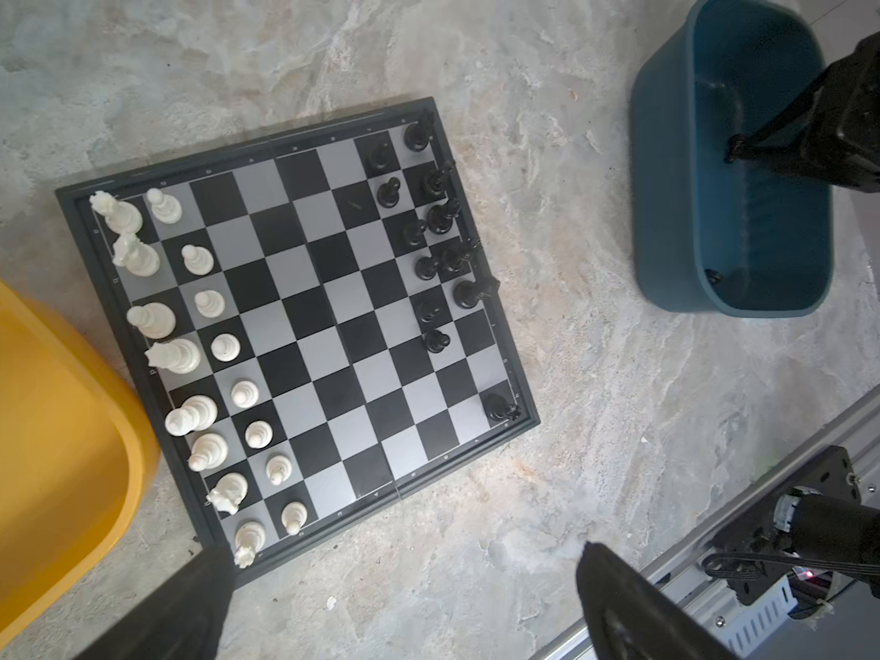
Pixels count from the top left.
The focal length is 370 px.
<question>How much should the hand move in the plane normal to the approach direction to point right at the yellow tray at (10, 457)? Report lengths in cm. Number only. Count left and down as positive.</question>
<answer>23.4, 6.3</answer>
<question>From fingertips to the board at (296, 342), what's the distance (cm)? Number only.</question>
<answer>17.7</answer>
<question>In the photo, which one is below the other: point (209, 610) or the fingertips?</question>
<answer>point (209, 610)</answer>
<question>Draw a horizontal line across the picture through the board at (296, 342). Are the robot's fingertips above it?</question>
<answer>no</answer>
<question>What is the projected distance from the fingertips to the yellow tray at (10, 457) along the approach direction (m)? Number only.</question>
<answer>0.112</answer>
